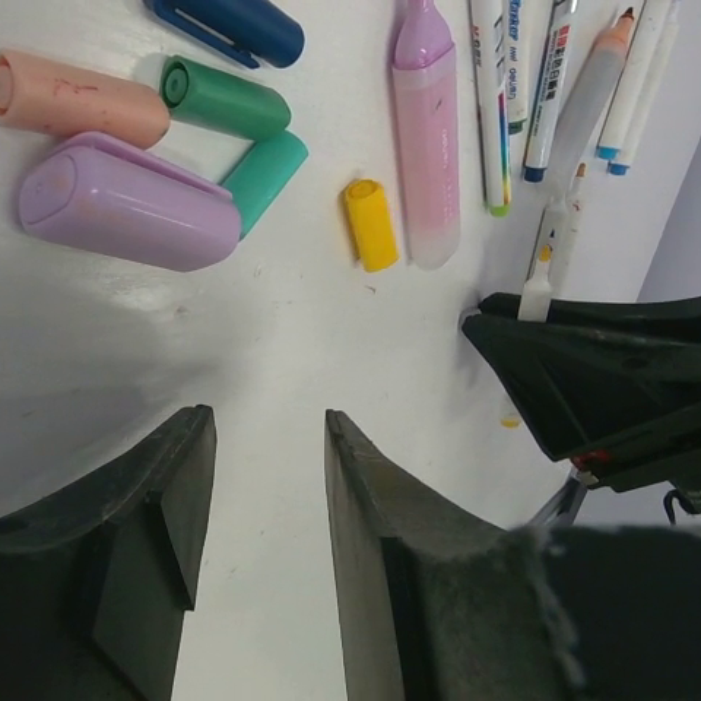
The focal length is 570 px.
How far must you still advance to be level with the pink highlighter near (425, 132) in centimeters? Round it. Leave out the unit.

9

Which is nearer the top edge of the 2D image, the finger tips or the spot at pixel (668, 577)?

the finger tips

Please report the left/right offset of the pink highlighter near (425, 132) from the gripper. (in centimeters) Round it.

right 5

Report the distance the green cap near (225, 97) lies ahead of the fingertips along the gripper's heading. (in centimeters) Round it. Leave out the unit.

4

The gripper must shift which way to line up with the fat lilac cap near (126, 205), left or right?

left

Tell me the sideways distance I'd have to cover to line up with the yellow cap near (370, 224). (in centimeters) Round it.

right 3

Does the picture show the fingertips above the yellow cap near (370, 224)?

no

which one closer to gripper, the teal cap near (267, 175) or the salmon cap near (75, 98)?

teal cap

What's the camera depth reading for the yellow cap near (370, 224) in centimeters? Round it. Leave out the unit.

18

